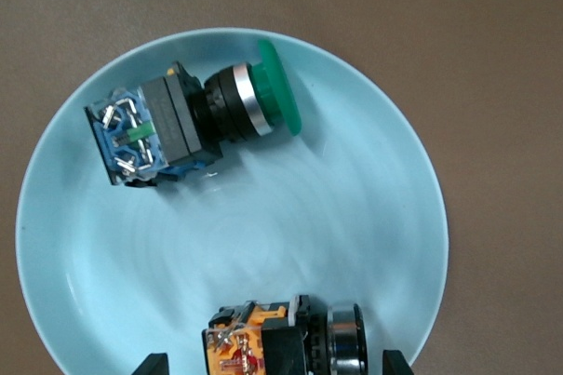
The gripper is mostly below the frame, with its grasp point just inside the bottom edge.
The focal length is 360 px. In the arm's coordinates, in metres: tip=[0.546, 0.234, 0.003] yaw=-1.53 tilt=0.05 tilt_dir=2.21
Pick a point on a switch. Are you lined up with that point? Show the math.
Switch: pixel (284, 354)
Spot straight below the gripper: (278, 358)
Offset right in the picture ~ 0.006 m
Offset up in the picture ~ 0.013 m
Picture right, in the arm's axes = (cos(yaw), sin(yaw)) = (cos(-1.53), sin(-1.53)) = (0.041, -0.999)
Picture up, in the arm's axes = (-sin(yaw), cos(yaw)) = (0.999, 0.041)
Move = offset right * picture right + offset up * picture up = 0.006 * (0.041, -0.999) + 0.013 * (0.999, 0.041) = (0.013, -0.005) m
Target = tip + move = (0.546, 0.234) + (0.013, -0.005) = (0.559, 0.229) m
Length of the move = sqrt(0.013**2 + (-0.005)**2) = 0.014 m
Lined up (within 0.02 m)? 0.014 < 0.02, so yes
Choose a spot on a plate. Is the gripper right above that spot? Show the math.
Plate: pixel (306, 227)
Spot straight below the gripper: (278, 358)
Offset right in the picture ~ 0.013 m
Offset up in the picture ~ 0.060 m
Picture right, in the arm's axes = (cos(yaw), sin(yaw)) = (cos(-1.53), sin(-1.53)) = (0.041, -0.999)
Picture up, in the arm's axes = (-sin(yaw), cos(yaw)) = (0.999, 0.041)
Move = offset right * picture right + offset up * picture up = 0.013 * (0.041, -0.999) + 0.060 * (0.999, 0.041) = (0.060, -0.011) m
Target = tip + move = (0.546, 0.234) + (0.060, -0.011) = (0.606, 0.223) m
Length of the move = sqrt(0.060**2 + (-0.011)**2) = 0.061 m
Lined up (within 0.02 m)? 0.061 >= 0.02, so no
